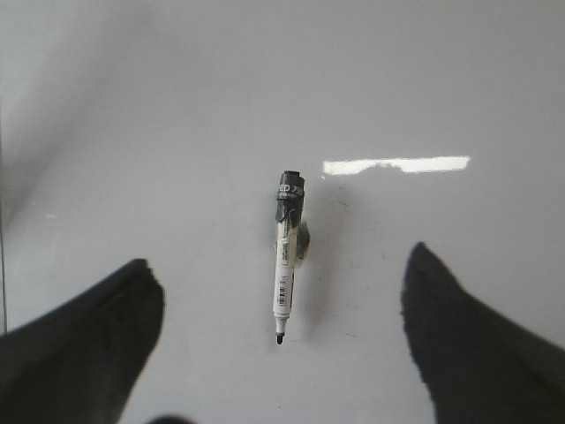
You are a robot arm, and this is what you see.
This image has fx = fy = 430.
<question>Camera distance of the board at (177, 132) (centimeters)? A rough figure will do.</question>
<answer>37</answer>
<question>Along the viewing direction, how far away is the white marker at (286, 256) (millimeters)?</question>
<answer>333</answer>
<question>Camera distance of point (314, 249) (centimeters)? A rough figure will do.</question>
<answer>36</answer>
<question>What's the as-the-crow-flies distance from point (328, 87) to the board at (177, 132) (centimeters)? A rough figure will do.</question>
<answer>13</answer>
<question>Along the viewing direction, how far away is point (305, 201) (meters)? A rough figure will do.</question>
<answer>0.36</answer>
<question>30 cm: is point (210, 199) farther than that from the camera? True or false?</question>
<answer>true</answer>
